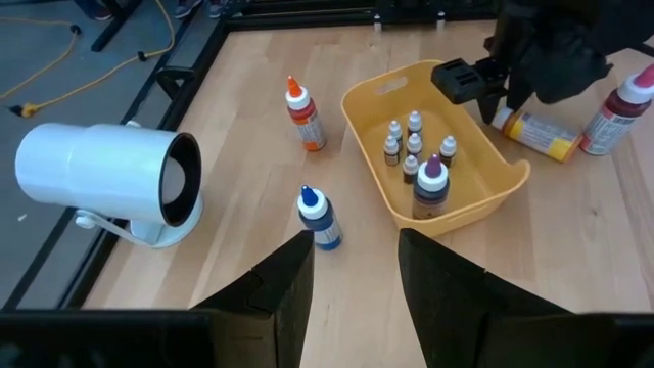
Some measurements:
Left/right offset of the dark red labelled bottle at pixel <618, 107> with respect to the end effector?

28.6 cm to the right.

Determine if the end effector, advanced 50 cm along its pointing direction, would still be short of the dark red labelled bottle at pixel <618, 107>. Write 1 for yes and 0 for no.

0

